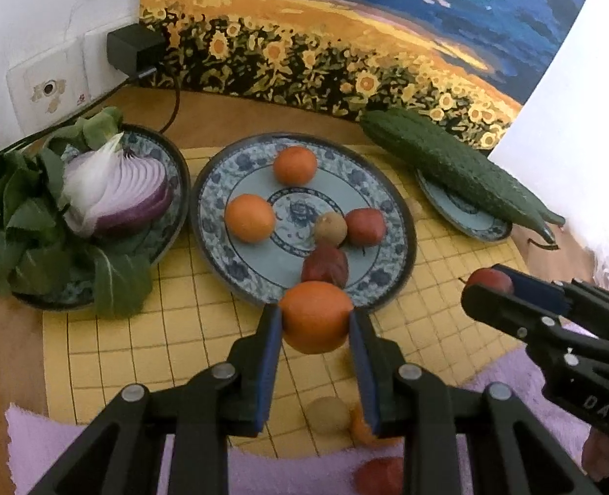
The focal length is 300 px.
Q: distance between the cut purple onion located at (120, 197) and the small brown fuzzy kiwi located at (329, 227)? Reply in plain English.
Between the cut purple onion located at (120, 197) and the small brown fuzzy kiwi located at (329, 227), the distance is 6 inches.
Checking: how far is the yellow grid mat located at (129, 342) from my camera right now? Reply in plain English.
The range from the camera to the yellow grid mat located at (129, 342) is 6 inches.
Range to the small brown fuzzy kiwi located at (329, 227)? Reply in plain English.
The small brown fuzzy kiwi located at (329, 227) is at a depth of 8 inches.
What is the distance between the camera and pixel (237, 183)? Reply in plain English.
The depth of pixel (237, 183) is 9 inches.
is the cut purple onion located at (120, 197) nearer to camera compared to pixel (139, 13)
Yes
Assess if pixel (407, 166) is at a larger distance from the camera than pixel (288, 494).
Yes
